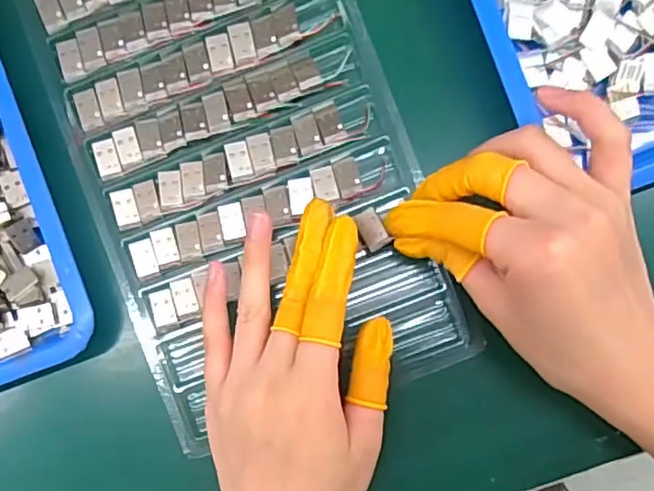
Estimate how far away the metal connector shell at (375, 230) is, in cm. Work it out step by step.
Edges: (362, 211), (380, 250)
Actual span ≈ 2.2 cm
Apparent span = sqrt((380 - 362)^2 + (250 - 211)^2) = 43 px
Focal length ≈ 610 px
Distance = focal length * actual span / apparent span = 610 * 2.2 / 43 = 31.2 cm
